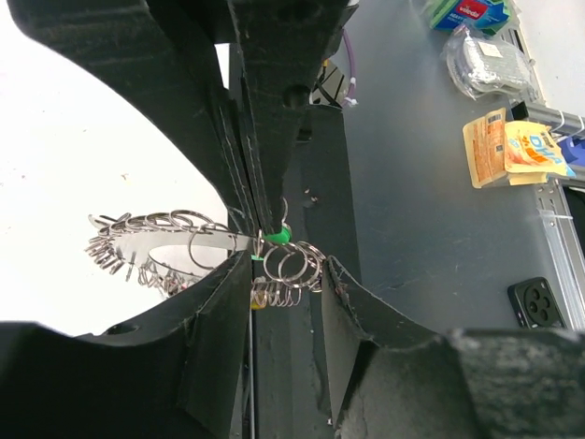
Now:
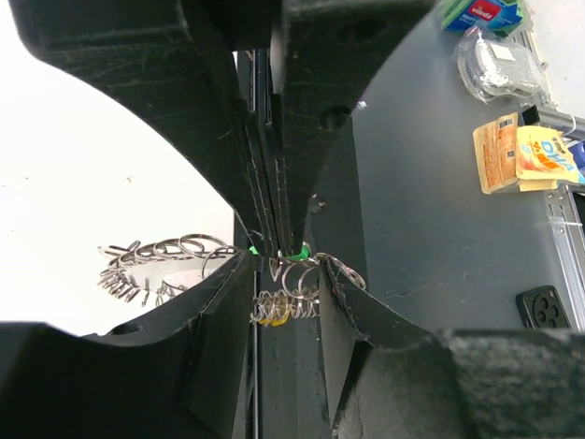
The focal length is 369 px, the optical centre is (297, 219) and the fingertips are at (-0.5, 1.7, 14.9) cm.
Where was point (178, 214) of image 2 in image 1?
[170, 202]
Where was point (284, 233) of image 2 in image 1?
[263, 211]
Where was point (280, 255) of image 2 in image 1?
[262, 233]
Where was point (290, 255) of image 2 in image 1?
[270, 233]
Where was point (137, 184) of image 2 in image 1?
[133, 181]
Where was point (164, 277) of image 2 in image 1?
[150, 251]
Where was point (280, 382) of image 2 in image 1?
[276, 374]
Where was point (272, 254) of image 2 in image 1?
[254, 233]
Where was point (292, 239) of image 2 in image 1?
[271, 217]
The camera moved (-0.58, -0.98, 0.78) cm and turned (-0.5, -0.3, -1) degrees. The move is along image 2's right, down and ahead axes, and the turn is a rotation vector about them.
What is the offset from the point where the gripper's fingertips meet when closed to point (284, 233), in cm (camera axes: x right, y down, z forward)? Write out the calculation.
Same point in image 1: (263, 211)
Lens distortion: small
Without the rotation = (263, 211) rotated by (0.5, 0.3, 1) degrees = (265, 207)
Parallax in y = 207 - 233 = -26 px
Pixels from centre = 207 - 219 = -12 px
Depth = (focal length * move down - pixels from centre * move ahead) / parallax = (369 * (-0.98) - (-12) * 0.78) / (-26) = (-361.62 - (-9.36)) / (-26) = -352.26 / (-26) = 13.5 cm
Right of the camera = (x - centre x) * depth / focal length = (284 - 297) * 13.5 / 369 = -0.5 cm
Down from the camera = (y - centre y) * depth / focal length = (233 - 219) * 13.5 / 369 = 0.5 cm
Offset = (right, down, depth) - fingertips = (-0.5, 0.5, 13.5) - (-0.5, 1.7, 14.9) = (0.0, -1.2, -1.4) cm
Between the fingers? maybe
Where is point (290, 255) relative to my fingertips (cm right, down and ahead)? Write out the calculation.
Same point in image 1: (270, 233)
Lens distortion: small
Without the rotation = (270, 233) rotated by (0.5, 0.3, 1) degrees = (272, 229)
Parallax in y = 229 - 255 = -26 px
Pixels from centre = 229 - 219 = 10 px
Depth = (focal length * move down - pixels from centre * move ahead) / parallax = (369 * (-0.98) - 10 * 0.78) / (-26) = (-361.62 - 7.8) / (-26) = -369.42 / (-26) = 14.2 cm
Right of the camera = (x - centre x) * depth / focal length = (290 - 297) * 14.2 / 369 = -0.3 cm
Down from the camera = (y - centre y) * depth / focal length = (255 - 219) * 14.2 / 369 = 1.4 cm
Offset = (right, down, depth) - fingertips = (-0.3, 1.4, 14.2) - (-0.5, 1.7, 14.9) = (0.2, -0.3, -0.7) cm
Between the fingers? yes
